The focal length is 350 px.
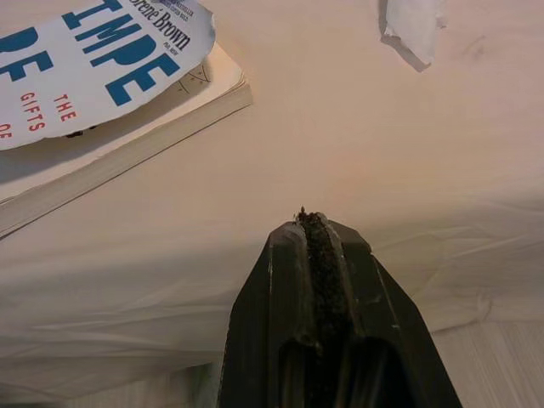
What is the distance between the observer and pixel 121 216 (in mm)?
164

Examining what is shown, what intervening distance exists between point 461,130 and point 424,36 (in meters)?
0.068

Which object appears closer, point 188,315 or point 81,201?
point 81,201

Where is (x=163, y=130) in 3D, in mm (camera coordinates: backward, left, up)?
(-177, 55, 36)

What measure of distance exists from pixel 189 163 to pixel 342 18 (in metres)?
0.134

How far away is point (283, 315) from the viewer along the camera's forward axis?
0.062 meters

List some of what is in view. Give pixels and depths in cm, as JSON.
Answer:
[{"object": "tissue", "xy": [414, 21], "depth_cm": 20.6}, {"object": "book", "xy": [93, 51], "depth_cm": 18.7}]

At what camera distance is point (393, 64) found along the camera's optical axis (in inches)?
7.62

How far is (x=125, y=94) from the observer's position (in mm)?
168

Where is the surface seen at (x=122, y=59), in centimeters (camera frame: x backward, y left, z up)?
(-17.9, 7.7, 7.3)

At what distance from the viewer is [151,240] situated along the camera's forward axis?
162 millimetres

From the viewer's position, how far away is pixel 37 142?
17.1 cm

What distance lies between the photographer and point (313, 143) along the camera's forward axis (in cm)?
17.4

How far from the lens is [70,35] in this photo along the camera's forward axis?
0.199m

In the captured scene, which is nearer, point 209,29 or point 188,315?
point 209,29

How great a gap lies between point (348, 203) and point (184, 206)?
77mm

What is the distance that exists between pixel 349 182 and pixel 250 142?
0.176ft
